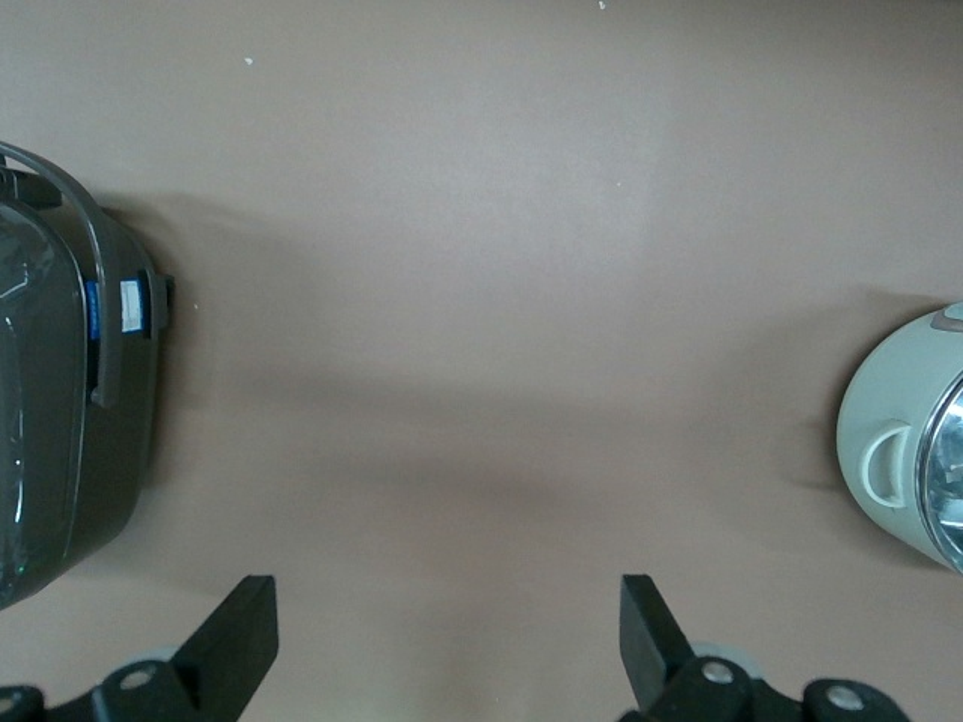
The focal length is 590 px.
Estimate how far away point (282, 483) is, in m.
0.618
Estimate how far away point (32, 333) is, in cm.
42.0
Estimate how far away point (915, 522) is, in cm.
48.3
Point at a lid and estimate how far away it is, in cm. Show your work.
Pixel: (41, 297)
Endpoints: (43, 223), (43, 584)
Size in the image = 584 - 223 = 361 px
Actual size: about 29.1 cm
Distance = focal length * actual size / size in the image = 590 * 29.1 / 361 = 47.6 cm
